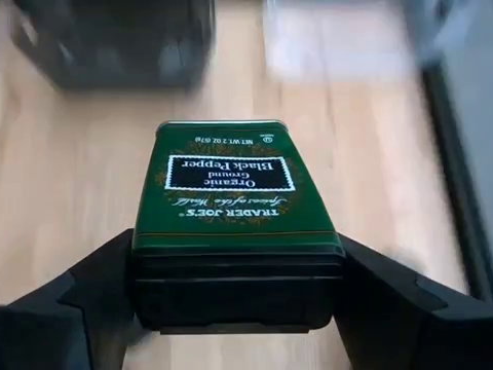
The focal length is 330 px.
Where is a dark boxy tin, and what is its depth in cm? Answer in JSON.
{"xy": [238, 256], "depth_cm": 8.4}
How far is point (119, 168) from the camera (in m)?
0.356
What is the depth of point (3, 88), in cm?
37.8
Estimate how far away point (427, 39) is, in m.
0.355
